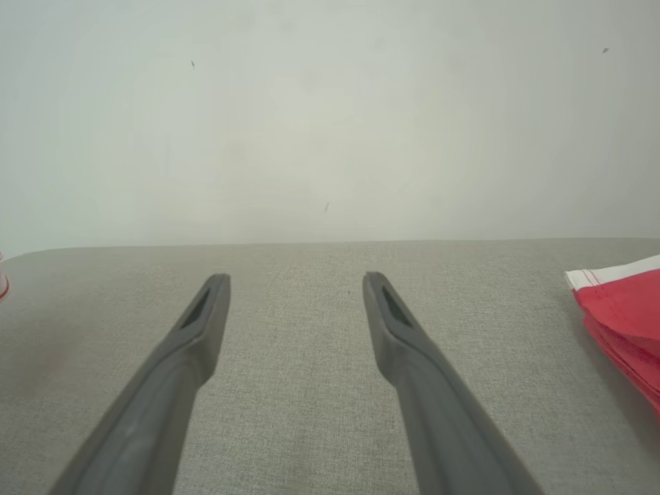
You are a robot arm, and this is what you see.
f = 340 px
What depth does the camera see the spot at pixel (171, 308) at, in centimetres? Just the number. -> 32.0
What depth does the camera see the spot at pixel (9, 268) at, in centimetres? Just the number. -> 47.2
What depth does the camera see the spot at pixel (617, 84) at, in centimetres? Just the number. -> 44.0
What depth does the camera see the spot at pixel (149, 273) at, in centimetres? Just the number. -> 39.0
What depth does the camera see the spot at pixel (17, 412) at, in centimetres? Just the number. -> 22.2
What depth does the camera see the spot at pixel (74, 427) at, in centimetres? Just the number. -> 20.9
